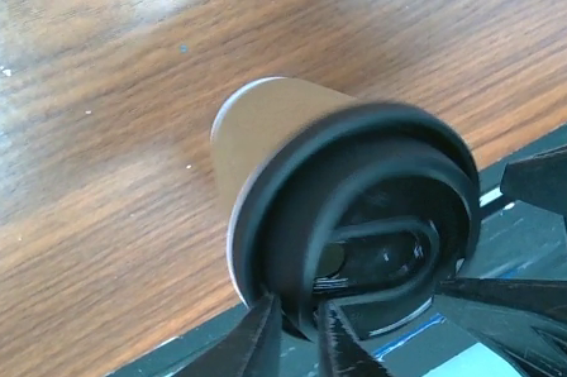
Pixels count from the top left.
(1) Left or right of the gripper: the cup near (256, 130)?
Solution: It's left for the cup near (256, 130).
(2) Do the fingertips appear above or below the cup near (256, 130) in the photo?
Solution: The fingertips appear below the cup near (256, 130) in the photo.
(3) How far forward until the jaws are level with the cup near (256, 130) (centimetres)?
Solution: Still 5.9 cm.
